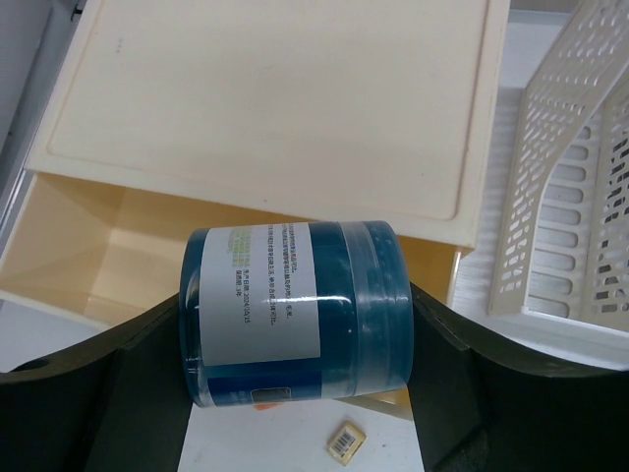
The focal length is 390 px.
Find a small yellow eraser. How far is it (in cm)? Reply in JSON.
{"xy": [348, 440], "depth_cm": 36.3}
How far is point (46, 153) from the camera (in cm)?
20.1
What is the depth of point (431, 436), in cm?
10.4
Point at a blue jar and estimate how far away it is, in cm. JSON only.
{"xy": [296, 310], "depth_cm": 10.6}
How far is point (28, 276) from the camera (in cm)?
21.1
